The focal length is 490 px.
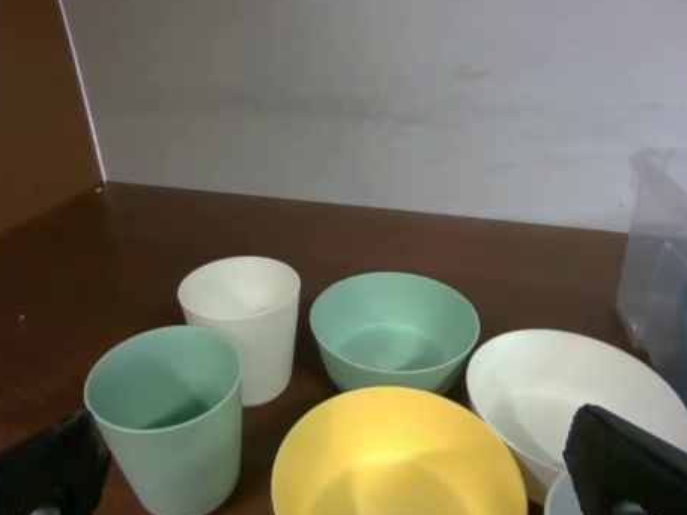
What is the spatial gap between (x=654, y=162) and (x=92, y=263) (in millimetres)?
537

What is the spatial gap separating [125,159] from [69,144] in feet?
0.242

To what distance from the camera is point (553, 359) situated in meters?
0.338

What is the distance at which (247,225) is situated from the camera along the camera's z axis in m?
0.600

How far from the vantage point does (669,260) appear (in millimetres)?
334

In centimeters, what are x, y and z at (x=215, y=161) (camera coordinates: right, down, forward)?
(-17.7, -13.3, 67.5)

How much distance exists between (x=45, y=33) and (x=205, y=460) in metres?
0.623

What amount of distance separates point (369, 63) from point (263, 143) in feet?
0.565

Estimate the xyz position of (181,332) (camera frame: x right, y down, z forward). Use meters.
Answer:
(-0.091, 0.042, 0.273)

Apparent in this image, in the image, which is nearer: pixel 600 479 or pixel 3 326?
pixel 600 479

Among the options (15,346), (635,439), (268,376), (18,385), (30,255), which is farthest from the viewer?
(30,255)

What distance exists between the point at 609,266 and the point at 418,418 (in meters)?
0.332

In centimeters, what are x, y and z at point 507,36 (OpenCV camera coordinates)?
(17.5, -23.6, 52.1)

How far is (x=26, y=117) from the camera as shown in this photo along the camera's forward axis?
23.72 inches

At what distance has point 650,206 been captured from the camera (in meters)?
0.365

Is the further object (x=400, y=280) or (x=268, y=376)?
(x=400, y=280)

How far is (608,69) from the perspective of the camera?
1.669 feet

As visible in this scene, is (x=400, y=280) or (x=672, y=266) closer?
(x=672, y=266)

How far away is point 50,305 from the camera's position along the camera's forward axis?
1.467 ft

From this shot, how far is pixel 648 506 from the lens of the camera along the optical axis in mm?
72

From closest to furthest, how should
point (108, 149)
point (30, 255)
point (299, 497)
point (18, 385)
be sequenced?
point (299, 497) → point (18, 385) → point (30, 255) → point (108, 149)

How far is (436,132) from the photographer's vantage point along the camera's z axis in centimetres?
58.3

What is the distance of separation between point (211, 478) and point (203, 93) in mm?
521
